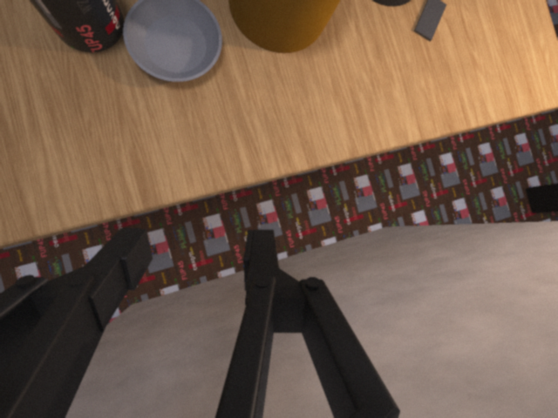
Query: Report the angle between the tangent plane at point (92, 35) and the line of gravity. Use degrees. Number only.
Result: 0
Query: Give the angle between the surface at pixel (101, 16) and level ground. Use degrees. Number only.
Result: 90
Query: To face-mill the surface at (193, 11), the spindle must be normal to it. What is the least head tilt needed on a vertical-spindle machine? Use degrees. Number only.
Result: 45
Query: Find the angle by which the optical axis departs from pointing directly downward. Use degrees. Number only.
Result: 12
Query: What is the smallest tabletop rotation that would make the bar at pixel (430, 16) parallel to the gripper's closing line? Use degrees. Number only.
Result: 65
